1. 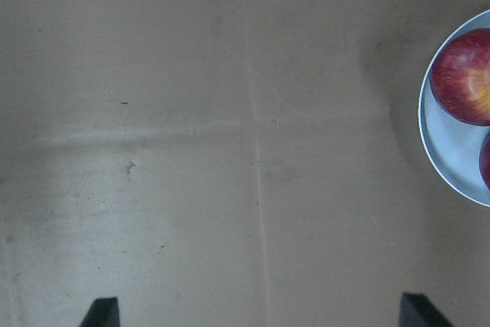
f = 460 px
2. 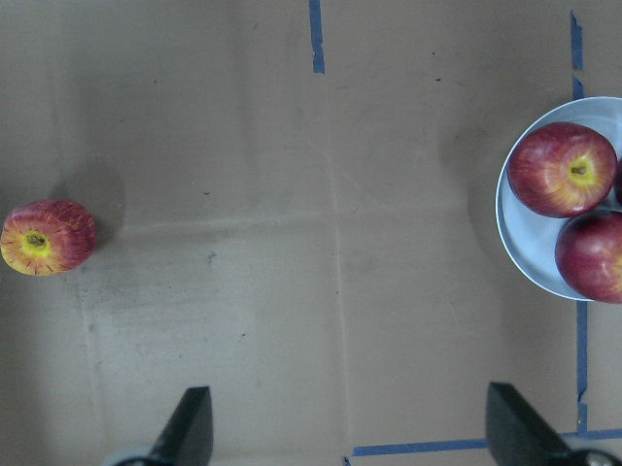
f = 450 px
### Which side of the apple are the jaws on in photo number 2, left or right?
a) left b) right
b

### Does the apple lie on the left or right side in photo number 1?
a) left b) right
b

